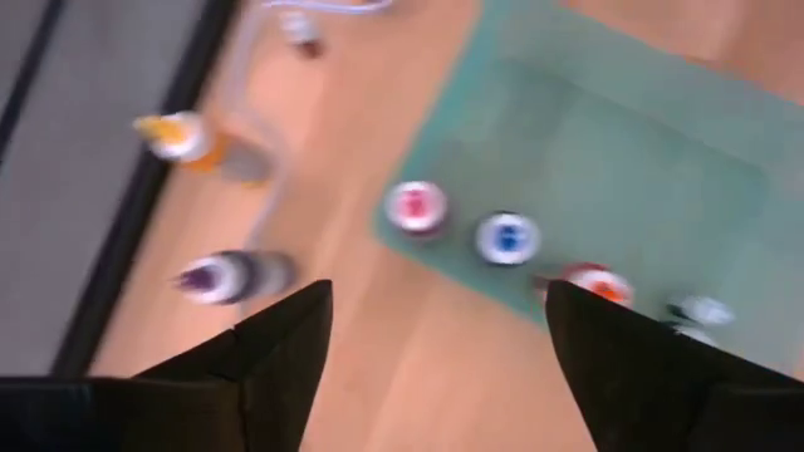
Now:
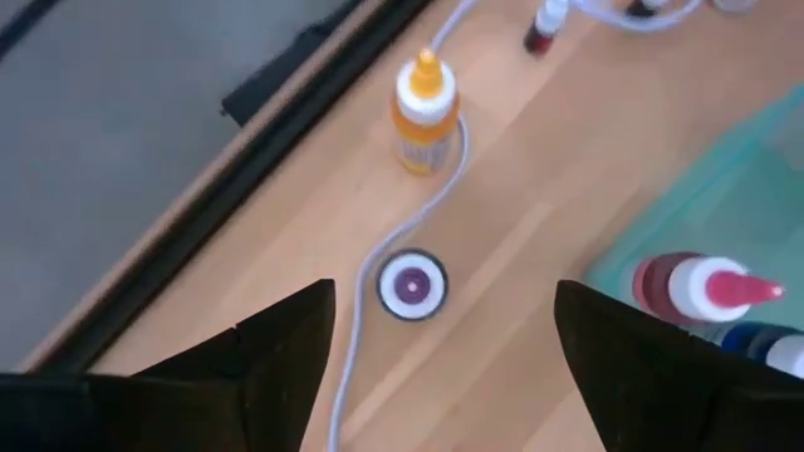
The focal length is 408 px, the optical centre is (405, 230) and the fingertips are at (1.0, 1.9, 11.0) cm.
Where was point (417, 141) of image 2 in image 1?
[209, 168]
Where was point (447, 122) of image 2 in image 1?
[218, 150]
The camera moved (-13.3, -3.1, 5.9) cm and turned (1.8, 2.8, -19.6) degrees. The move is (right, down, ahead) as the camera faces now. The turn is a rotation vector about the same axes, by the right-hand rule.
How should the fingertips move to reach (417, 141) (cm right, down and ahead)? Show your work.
Same point in image 1: (209, 168)
Lens distortion: small
With the camera's turn undone = (209, 168) rotated by (-1.8, -2.8, 19.6) degrees = (217, 113)
Parallax in x = 217 − 417 = -200 px
Pixels from centre = 217 − 405 = -188 px
Depth = (focal length × move right − pixels from centre × move ahead) / parallax = (408 × (-13.3) − (-188) × 5.9) / (-200) = (-5426.4 − (-1109.2)) / (-200) = -4317.2 / (-200) = 21.6 cm
Right of the camera = (x − centre x) × depth / focal length = (417 − 405) × 21.6 / 408 = 0.6 cm
Down from the camera = (y − centre y) × depth / focal length = (141 − 230) × 21.6 / 408 = -4.7 cm
Offset = (right, down, depth) − fingertips = (0.6, -4.7, 21.6) − (1.0, 1.9, 11.0) = (-0.4, -6.6, 10.6) cm
Between the fingers? no
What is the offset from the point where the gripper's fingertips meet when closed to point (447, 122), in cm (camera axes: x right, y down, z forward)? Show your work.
Same point in image 1: (218, 150)
Lens distortion: small
With the camera's turn undone = (218, 150) rotated by (-1.8, -2.8, 19.6) degrees = (232, 99)
Parallax in x = 232 − 447 = -215 px
Pixels from centre = 232 − 405 = -173 px
Depth = (focal length × move right − pixels from centre × move ahead) / parallax = (408 × (-13.3) − (-173) × 5.9) / (-215) = (-5426.4 − (-1020.7)) / (-215) = -4405.7 / (-215) = 20.5 cm
Right of the camera = (x − centre x) × depth / focal length = (447 − 405) × 20.5 / 408 = 2.1 cm
Down from the camera = (y − centre y) × depth / focal length = (122 − 230) × 20.5 / 408 = -5.4 cm
Offset = (right, down, depth) − fingertips = (2.1, -5.4, 20.5) − (1.0, 1.9, 11.0) = (1.1, -7.3, 9.5) cm
Between the fingers? no
